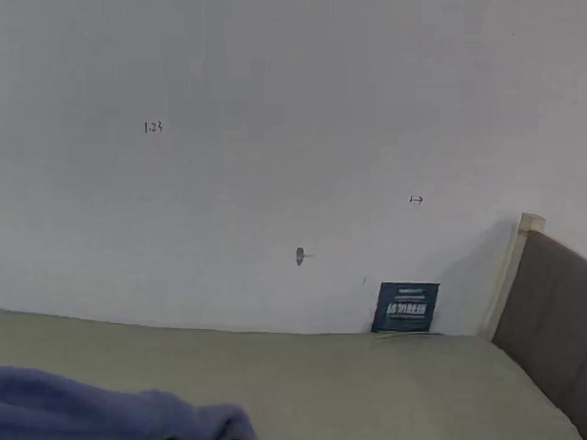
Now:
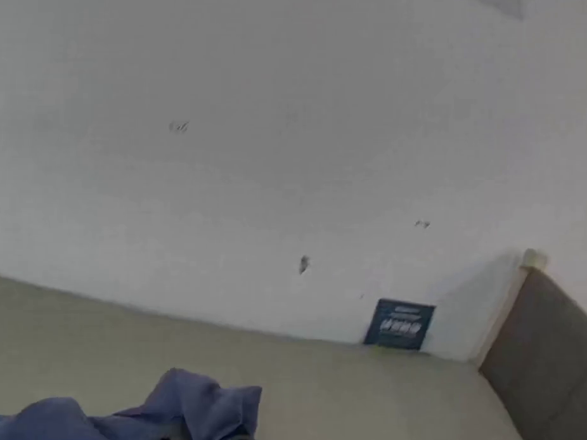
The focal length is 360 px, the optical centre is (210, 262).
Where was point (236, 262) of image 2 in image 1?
[227, 262]
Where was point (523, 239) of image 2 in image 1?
[515, 205]
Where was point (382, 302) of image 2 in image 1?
[385, 285]
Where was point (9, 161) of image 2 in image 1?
out of view
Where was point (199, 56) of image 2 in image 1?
[166, 50]
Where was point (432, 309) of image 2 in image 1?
[436, 287]
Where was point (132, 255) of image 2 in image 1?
[117, 268]
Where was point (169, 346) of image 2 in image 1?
[167, 358]
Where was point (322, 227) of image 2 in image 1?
[313, 215]
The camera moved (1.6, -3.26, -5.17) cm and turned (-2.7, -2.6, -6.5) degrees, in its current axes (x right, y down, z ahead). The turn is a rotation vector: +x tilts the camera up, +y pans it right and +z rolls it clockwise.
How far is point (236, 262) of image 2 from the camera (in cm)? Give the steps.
In image 1: (227, 262)
Lens distortion: small
Corrected for the turn = (227, 262) rotated by (2.7, 2.6, 6.5) degrees = (244, 248)
Parallax in y = 248 - 262 = -14 px
Pixels from centre = 248 - 262 = -14 px
Depth = (focal length · move down - pixels from centre · move ahead) / parallax = (360 · (-3.26) - (-14) · (-5.17)) / (-14) = (-1173.6 - 72.38) / (-14) = -1245.98 / (-14) = 89.0 cm
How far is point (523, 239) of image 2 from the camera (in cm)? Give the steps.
In image 1: (515, 205)
Lens distortion: too large to triangulate
Estimated depth ≈ 73.6 cm
